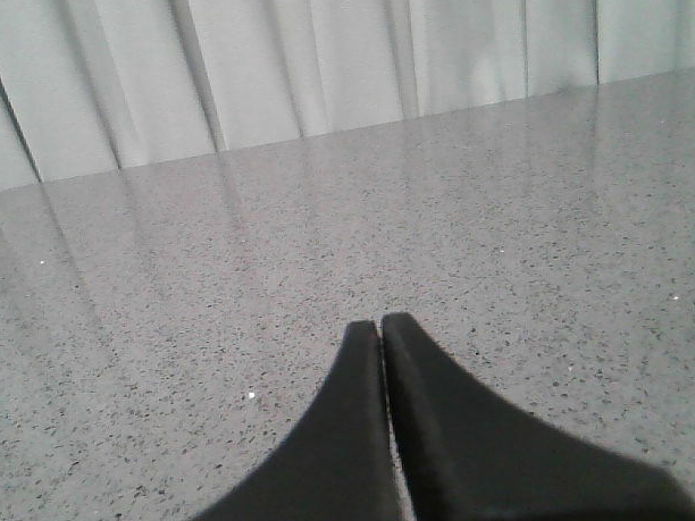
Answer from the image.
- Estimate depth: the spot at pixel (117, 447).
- 259 millimeters
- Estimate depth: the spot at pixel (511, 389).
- 251 millimeters
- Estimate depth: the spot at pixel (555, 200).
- 419 millimeters
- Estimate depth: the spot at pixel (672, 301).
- 288 millimeters
